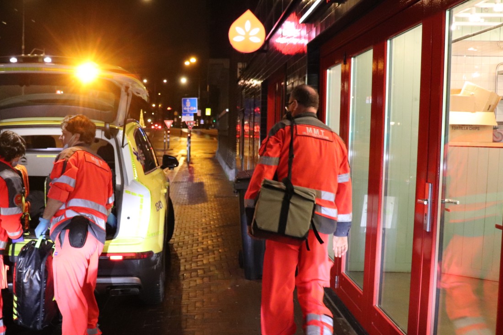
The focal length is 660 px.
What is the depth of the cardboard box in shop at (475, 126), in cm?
448.0
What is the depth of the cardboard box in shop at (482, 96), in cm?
437.7
